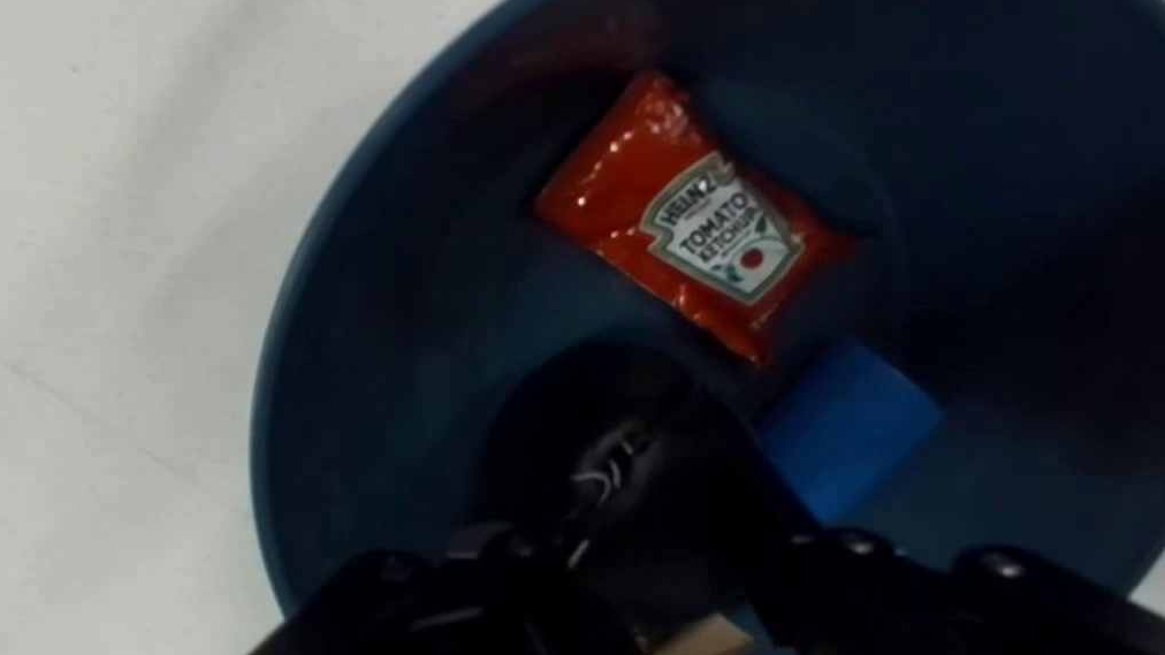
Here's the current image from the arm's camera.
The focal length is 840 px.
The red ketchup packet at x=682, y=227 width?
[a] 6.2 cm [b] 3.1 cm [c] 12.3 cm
b
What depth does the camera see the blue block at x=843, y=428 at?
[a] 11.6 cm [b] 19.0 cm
b
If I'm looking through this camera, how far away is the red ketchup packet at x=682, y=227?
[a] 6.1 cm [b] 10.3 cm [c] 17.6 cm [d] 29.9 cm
c
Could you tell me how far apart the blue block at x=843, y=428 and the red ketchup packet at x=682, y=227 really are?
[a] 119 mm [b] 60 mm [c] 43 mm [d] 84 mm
b
